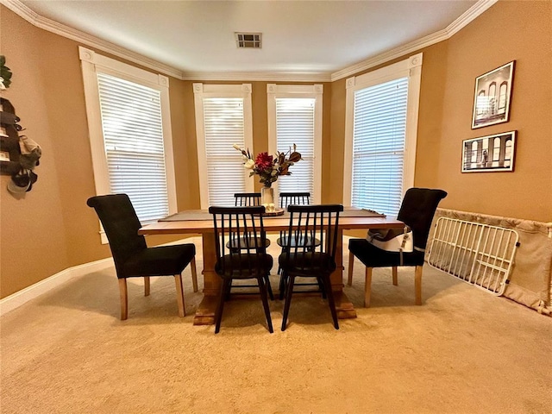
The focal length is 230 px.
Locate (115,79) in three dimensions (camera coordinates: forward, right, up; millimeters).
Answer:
(3021, -2098, 1659)

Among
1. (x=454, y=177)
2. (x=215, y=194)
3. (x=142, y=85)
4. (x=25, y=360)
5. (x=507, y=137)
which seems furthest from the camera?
(x=215, y=194)

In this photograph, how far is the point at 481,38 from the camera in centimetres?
238

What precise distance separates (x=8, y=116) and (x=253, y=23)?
8.21 feet

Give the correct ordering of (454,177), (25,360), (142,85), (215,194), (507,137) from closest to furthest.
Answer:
1. (25,360)
2. (507,137)
3. (454,177)
4. (142,85)
5. (215,194)

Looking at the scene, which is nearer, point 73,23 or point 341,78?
point 73,23

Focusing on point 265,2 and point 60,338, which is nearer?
point 60,338

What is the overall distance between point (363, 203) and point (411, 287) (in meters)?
1.70

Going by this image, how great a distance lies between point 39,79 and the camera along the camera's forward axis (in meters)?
2.41

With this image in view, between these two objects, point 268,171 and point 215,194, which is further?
point 215,194

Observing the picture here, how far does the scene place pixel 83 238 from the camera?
2832mm

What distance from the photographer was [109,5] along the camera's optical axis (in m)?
2.26

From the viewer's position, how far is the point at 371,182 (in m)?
3.71

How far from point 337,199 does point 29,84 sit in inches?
164

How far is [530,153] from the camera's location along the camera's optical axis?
2.01 m

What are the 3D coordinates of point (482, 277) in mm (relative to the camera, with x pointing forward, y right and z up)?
(2352, 2097, -714)

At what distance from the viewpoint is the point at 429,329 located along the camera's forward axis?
5.76 feet

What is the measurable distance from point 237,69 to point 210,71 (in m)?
0.44

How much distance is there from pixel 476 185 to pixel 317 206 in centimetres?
212

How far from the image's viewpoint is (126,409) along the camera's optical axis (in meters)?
1.19

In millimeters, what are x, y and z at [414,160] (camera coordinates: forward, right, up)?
(3189, 1906, 635)

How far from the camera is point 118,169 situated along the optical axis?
123 inches

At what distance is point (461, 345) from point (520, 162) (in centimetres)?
170
